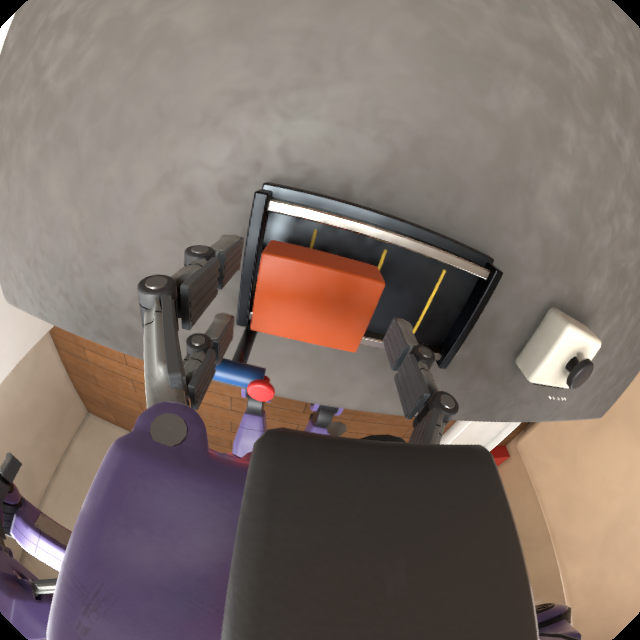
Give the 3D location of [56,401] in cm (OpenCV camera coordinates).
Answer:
(-226.1, 69.9, 133.9)

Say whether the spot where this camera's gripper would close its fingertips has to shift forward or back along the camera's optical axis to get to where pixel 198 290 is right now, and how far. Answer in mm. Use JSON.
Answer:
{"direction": "back", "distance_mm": 61}

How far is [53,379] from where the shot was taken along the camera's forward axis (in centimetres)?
131.3

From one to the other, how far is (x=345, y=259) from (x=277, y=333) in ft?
0.231

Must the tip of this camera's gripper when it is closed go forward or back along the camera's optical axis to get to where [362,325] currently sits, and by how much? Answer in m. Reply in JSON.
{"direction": "forward", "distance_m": 0.024}

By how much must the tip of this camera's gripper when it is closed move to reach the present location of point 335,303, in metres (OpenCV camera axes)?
(0.014, -0.012, 0.015)

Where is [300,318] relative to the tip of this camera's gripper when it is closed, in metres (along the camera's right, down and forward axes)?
(-0.009, -0.002, 0.022)

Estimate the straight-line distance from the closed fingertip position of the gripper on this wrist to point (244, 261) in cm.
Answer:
8.4

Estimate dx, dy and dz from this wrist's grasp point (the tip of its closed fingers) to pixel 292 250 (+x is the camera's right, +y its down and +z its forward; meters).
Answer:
(-0.014, -0.046, 0.011)

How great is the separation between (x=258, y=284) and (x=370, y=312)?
0.076 meters

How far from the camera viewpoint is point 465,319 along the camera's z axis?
0.228 meters

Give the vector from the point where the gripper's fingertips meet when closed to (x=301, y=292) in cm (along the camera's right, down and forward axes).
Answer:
(-0.8, -1.9, 1.1)

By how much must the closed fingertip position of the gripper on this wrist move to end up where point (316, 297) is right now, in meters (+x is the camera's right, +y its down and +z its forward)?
(0.002, -0.016, 0.013)

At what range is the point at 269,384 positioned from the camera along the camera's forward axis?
174 mm

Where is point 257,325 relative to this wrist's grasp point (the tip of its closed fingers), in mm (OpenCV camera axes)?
(-40, 3, 26)

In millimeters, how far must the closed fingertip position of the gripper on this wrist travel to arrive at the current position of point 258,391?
66

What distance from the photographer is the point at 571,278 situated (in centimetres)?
22.3

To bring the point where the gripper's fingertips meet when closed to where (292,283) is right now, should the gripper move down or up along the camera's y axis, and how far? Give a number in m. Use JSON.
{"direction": "up", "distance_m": 0.024}

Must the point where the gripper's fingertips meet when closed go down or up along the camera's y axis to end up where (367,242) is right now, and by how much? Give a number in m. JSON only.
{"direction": "up", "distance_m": 0.065}

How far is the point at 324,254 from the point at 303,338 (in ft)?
0.199
